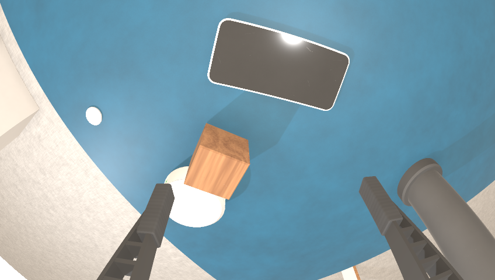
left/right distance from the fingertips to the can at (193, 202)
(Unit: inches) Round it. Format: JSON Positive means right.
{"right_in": -3}
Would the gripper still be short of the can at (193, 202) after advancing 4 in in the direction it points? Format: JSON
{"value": true}
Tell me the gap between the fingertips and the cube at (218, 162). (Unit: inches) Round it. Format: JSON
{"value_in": 5}
